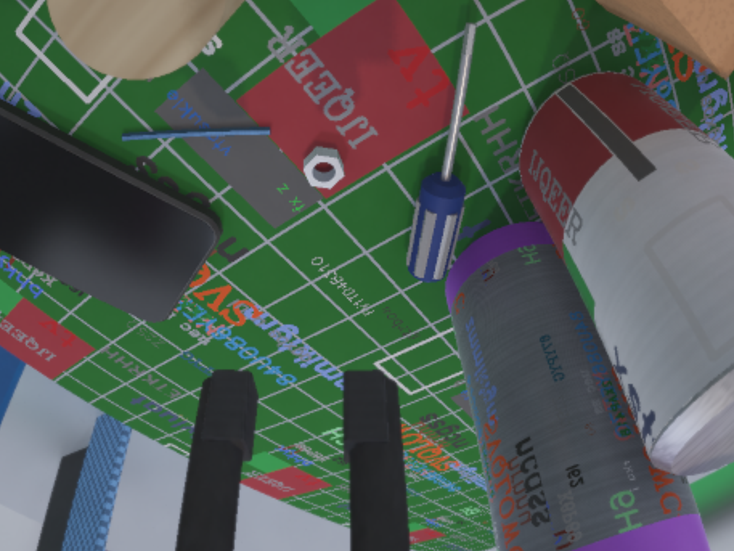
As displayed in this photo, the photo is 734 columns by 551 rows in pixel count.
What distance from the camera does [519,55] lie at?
14.6cm

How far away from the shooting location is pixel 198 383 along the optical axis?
0.26 meters

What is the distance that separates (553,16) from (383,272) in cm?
12.6

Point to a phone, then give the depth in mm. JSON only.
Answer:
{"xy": [48, 196], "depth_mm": 160}

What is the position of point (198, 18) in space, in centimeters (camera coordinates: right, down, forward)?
(-2.9, -4.6, 7.3)

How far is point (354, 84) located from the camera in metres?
0.15

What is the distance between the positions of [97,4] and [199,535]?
0.335 feet

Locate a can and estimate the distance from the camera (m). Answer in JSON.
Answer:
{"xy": [686, 273], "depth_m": 0.088}

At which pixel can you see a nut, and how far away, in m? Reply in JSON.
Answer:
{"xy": [323, 177], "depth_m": 0.171}

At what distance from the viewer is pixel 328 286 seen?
21.4cm

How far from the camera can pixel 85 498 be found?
147.5 cm

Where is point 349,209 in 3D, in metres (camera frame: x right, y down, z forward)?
(-0.007, -0.026, 0.186)

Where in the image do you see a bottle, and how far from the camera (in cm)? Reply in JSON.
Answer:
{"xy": [570, 463], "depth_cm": 12.2}

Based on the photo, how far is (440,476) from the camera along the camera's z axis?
1.223 ft

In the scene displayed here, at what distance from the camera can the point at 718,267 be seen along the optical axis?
0.08m

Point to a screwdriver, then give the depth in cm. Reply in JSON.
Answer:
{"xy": [442, 193], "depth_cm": 16.5}

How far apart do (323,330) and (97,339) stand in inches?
4.98

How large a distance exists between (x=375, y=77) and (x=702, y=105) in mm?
139

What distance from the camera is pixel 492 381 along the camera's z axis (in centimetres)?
16.0
